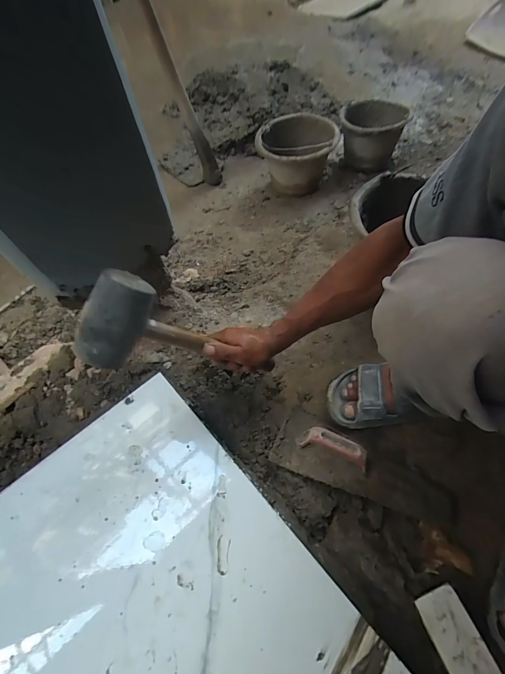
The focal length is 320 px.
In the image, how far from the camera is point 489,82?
58.16 inches

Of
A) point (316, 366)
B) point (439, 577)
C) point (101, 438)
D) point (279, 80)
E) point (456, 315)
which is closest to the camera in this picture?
point (456, 315)

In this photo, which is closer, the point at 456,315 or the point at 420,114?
the point at 456,315

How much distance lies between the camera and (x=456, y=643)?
0.377m

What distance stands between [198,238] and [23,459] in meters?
0.726

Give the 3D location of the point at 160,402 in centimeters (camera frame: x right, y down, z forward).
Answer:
(-16.3, 11.6, 57.5)

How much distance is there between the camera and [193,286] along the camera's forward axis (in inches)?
32.64

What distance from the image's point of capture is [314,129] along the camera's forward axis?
111.9cm

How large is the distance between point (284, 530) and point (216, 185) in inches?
43.58

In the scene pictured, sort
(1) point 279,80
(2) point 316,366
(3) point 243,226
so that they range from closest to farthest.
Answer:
(2) point 316,366 < (3) point 243,226 < (1) point 279,80

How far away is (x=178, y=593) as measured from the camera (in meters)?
0.432

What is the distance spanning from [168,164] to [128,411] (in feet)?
3.361

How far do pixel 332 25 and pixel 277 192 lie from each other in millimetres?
1844

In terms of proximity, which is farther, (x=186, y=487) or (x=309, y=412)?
(x=309, y=412)

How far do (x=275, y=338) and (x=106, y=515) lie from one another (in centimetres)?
36.8

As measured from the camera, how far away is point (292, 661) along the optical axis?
1.268ft

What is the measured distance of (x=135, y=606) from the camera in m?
0.429

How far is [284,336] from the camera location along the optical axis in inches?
18.97

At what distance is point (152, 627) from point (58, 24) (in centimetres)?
72.0

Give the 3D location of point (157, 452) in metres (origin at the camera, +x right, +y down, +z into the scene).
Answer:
(-0.155, 0.190, 0.530)

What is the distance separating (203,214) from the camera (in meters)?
1.097

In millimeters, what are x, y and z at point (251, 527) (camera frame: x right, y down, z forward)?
(-1, 277, 463)
